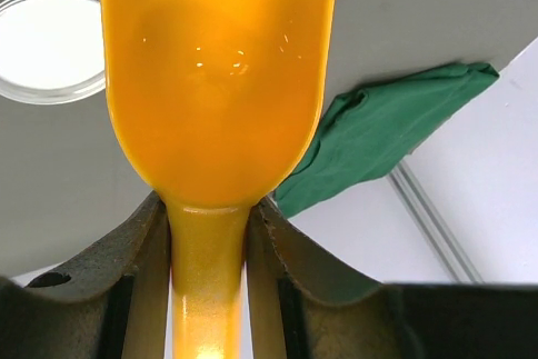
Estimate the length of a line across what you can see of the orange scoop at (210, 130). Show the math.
Real size ≈ 5.4 cm
Edge pixels: (116, 130), (314, 130)
Apparent size = 314 − 116 = 198 px
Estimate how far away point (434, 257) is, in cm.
71.0
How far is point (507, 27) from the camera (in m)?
0.47
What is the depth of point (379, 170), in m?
0.67
